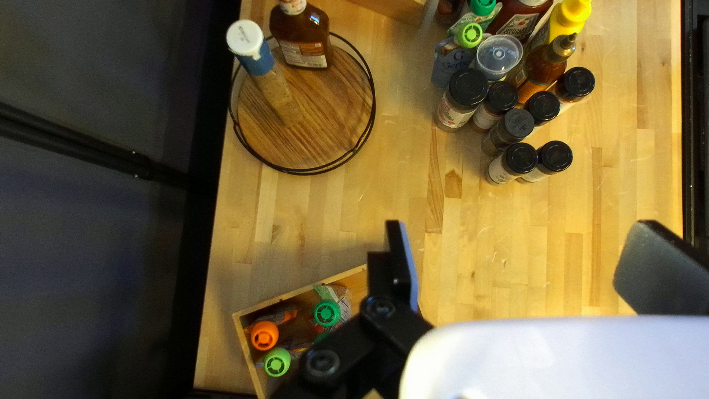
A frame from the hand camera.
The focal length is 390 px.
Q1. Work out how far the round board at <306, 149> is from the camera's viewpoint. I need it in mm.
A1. 640 mm

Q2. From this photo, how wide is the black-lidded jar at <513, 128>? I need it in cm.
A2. 3.9 cm

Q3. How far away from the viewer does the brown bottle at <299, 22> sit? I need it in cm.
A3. 51.9 cm

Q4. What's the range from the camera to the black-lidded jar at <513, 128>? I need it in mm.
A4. 539 mm

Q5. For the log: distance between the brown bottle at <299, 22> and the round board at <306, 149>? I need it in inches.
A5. 7.6 in

